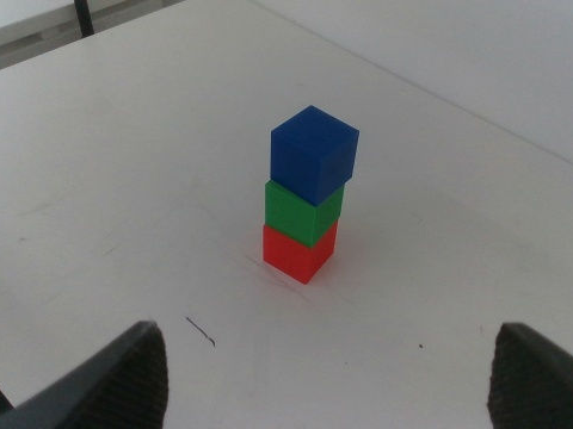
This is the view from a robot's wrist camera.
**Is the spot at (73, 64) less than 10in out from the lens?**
no

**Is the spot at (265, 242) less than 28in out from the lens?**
yes

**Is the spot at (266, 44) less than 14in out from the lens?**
no

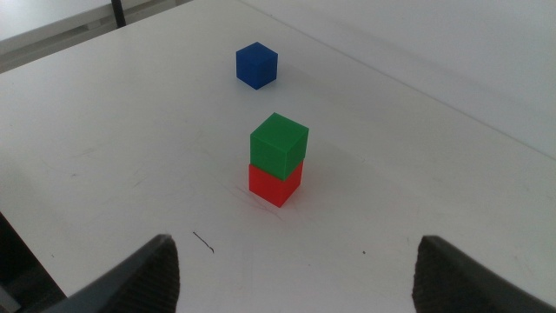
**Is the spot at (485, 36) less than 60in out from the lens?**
yes

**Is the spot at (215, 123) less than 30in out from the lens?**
yes

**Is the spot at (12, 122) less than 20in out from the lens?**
no

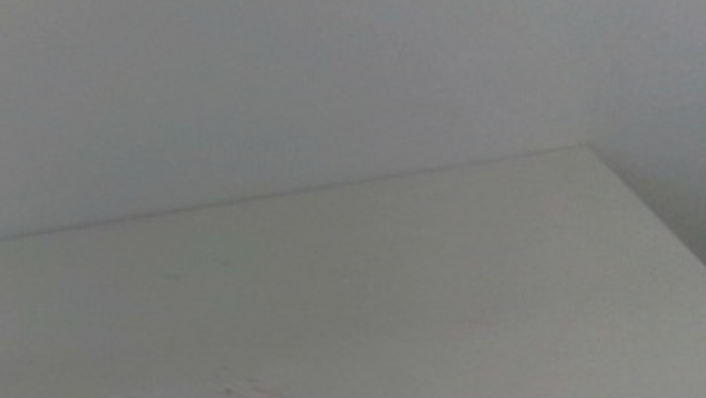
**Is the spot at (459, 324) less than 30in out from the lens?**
yes

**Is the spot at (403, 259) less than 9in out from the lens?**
no

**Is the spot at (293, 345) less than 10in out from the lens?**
no

